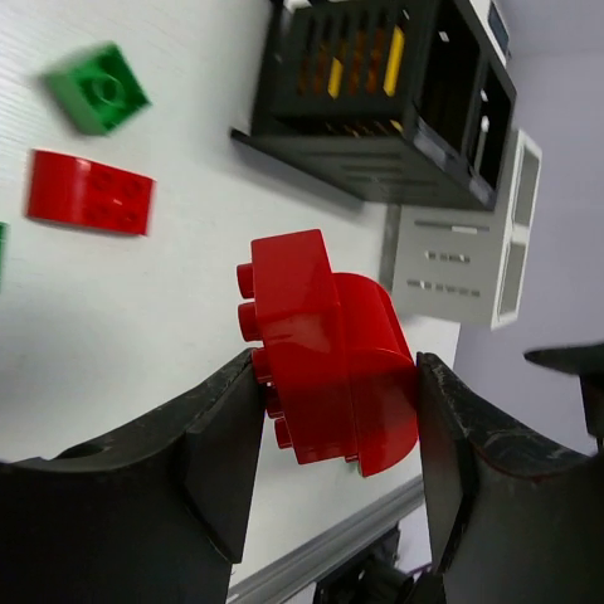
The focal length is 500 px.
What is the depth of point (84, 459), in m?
0.067
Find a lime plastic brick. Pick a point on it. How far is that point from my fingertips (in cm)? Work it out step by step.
Where the fingertips would meet: at (341, 362), depth ≈ 14.9 cm
Lime plastic brick: at (96, 87), depth ≈ 23.0 cm
Forward = object depth - fingertip depth = 23.0 - 14.9 = 8.1 cm
Right of the fingertips ≈ -11.9 cm
Down from the fingertips ≈ -12.0 cm
Total distance = √(forward² + right² + down²) = √(8.1² + (-11.9)² + (-12.0)²) = 18.7 cm
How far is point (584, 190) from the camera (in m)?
0.770
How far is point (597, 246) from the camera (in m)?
0.758
